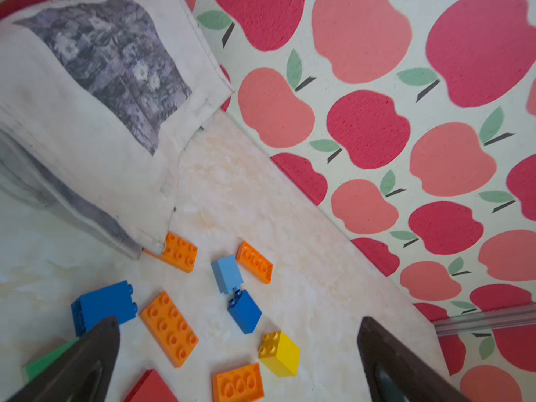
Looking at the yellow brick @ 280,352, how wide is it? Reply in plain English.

53 mm, roughly.

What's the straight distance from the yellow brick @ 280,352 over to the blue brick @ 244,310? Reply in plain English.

Close to 63 mm.

